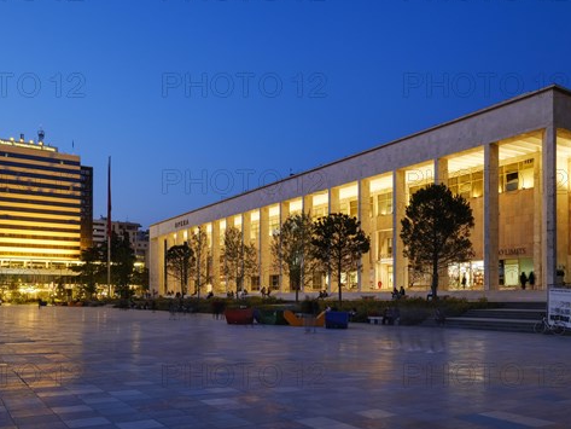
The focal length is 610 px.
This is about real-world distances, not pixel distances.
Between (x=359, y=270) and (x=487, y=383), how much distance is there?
4785cm

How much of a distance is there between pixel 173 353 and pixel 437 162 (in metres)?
38.7

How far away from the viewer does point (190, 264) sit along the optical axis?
77649 millimetres

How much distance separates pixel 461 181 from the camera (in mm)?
56960

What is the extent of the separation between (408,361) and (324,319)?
1663cm

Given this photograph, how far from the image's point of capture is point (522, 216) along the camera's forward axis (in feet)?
166

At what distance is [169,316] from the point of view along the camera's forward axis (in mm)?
50891

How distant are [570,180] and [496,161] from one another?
29.4 ft

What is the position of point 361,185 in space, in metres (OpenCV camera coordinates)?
(7.84, -2.98, 62.70)

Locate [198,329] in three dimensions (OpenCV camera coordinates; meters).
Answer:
(-4.41, 5.82, 30.78)

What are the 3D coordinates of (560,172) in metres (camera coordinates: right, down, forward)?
(23.73, -3.64, 52.56)

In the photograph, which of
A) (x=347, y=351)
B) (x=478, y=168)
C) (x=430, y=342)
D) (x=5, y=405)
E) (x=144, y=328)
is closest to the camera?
(x=5, y=405)

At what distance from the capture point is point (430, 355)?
58.1ft

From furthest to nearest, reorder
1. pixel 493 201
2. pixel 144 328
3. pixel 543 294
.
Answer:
1. pixel 493 201
2. pixel 543 294
3. pixel 144 328

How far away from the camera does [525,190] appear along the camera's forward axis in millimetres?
50837

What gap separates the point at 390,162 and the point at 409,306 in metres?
23.8

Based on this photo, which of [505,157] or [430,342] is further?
[505,157]

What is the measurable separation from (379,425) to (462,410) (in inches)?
73.8

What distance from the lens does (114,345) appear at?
2111 centimetres

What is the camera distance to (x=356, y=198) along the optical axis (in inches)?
2737

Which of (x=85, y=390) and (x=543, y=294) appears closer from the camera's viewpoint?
(x=85, y=390)

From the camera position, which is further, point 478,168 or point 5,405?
point 478,168

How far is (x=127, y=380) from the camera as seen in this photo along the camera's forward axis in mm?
12428
